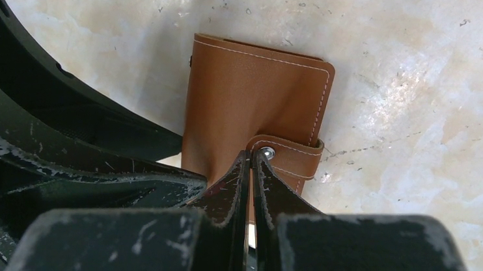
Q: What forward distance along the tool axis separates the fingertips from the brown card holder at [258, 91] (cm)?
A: 2.6
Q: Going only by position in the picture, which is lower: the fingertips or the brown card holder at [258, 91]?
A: the fingertips
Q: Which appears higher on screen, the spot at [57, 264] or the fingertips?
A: the fingertips
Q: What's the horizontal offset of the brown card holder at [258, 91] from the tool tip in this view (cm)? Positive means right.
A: 0.3
